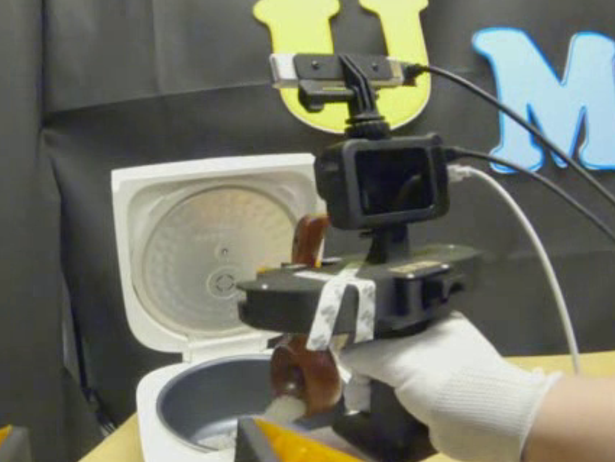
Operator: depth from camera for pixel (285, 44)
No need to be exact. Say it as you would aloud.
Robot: eight hundred eighty-seven millimetres
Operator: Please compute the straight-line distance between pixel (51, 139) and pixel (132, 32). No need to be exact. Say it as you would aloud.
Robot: three hundred fifty millimetres
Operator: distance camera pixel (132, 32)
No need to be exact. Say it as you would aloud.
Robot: nine hundred thirteen millimetres
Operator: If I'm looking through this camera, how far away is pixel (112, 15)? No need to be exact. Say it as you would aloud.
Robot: nine hundred nine millimetres
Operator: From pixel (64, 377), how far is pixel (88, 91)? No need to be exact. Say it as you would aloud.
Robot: seven hundred eighty-five millimetres
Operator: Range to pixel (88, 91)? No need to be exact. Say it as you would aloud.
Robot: nine hundred thirty millimetres
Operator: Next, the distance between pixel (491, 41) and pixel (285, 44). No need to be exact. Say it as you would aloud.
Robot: four hundred forty-two millimetres
